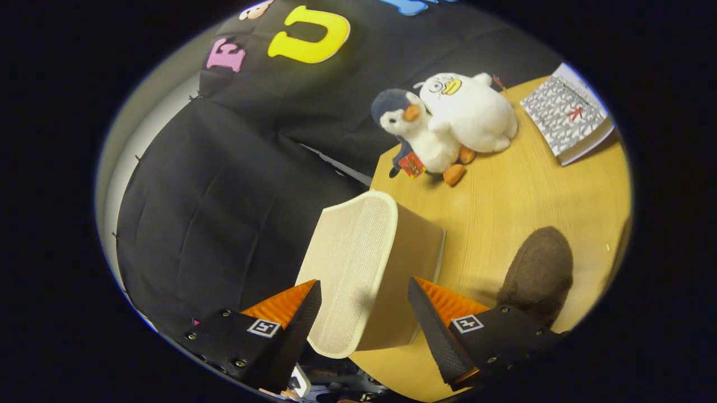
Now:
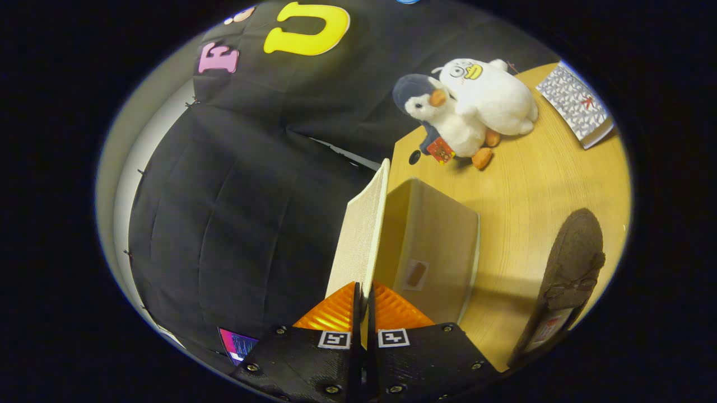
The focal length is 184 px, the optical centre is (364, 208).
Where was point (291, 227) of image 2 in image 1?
[271, 229]
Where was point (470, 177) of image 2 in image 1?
[441, 193]
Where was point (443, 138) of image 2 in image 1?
[416, 153]
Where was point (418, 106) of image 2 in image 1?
[391, 121]
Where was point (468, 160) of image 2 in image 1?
[440, 176]
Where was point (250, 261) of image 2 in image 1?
[229, 257]
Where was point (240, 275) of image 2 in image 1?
[218, 270]
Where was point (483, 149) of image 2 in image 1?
[455, 165]
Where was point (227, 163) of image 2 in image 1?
[219, 160]
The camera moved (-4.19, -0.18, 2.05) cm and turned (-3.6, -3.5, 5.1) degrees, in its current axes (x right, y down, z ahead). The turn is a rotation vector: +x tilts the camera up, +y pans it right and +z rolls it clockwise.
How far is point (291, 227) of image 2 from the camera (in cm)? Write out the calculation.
In image 1: (271, 229)
Lens distortion: too large to triangulate
Depth ≈ 81.9 cm
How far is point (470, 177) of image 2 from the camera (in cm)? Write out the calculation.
In image 1: (441, 193)
Lens distortion: too large to triangulate
Depth ≈ 34.7 cm
